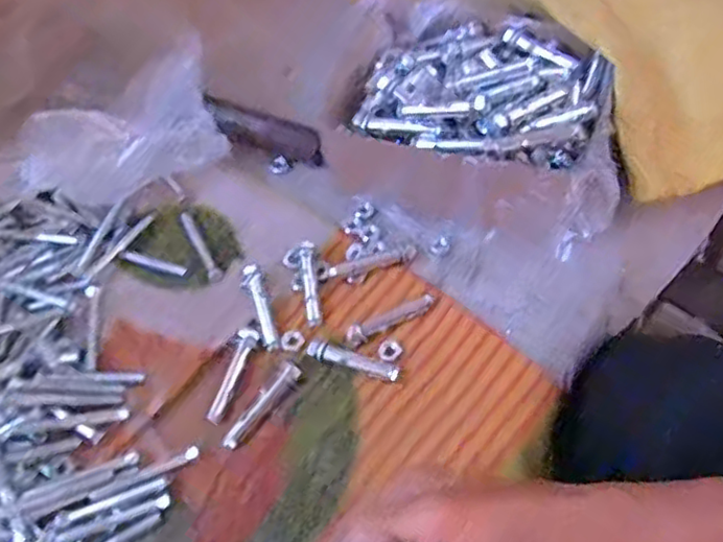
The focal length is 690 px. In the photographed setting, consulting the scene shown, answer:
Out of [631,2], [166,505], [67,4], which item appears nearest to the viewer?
[166,505]

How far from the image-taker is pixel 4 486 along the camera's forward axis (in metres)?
0.402

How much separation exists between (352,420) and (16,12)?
406 mm

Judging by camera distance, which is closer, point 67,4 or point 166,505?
point 166,505

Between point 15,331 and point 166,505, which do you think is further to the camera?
point 15,331

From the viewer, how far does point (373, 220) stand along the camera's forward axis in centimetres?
47.3

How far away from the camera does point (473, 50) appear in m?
0.443

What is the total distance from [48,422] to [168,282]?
0.342ft

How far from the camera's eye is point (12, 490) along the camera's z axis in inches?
15.82

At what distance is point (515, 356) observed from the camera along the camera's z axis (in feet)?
1.350

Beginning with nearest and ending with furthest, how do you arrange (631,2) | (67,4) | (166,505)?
(166,505) → (631,2) → (67,4)

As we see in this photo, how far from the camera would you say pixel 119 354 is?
444 millimetres

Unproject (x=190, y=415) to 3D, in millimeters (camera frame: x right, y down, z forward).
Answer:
(-95, 83, 419)

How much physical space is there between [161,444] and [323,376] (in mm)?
95

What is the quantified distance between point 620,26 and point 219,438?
1.169ft

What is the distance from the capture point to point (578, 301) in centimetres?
43.2

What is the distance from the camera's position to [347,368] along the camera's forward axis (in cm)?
42.2

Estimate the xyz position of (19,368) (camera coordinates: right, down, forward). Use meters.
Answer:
(-0.189, 0.055, 0.429)

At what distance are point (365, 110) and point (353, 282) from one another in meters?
0.110

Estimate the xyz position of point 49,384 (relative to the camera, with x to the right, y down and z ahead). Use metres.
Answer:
(-0.172, 0.065, 0.428)

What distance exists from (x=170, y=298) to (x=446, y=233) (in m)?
0.179

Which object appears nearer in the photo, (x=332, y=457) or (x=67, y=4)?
(x=332, y=457)

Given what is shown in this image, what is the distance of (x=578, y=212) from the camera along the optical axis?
1.235ft
